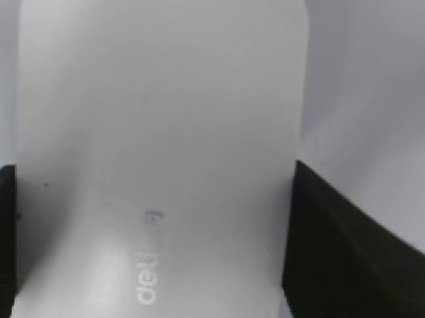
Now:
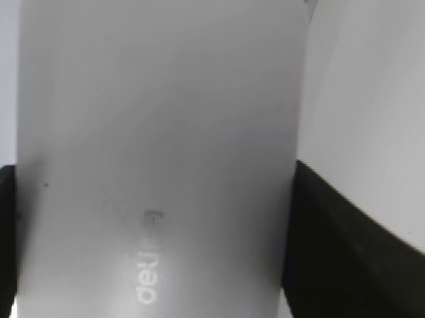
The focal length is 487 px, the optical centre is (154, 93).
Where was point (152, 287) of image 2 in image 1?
moved
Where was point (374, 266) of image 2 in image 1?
on the gripper
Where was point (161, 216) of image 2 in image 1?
moved
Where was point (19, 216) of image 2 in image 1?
on the gripper
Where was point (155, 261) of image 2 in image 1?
moved
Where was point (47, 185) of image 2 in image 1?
moved
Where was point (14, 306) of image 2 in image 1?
moved
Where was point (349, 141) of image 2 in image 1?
out of view
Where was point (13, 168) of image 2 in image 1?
on the gripper
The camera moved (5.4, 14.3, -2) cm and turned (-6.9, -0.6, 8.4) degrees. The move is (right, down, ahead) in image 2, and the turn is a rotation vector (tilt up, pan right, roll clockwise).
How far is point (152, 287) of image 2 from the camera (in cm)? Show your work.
Match in image 1: it moved, so can't triangulate
Estimated depth ≈ 10.7 cm
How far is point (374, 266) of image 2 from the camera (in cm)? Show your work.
Match in image 1: it moves with the camera, so can't triangulate
Estimated depth ≈ 7.5 cm
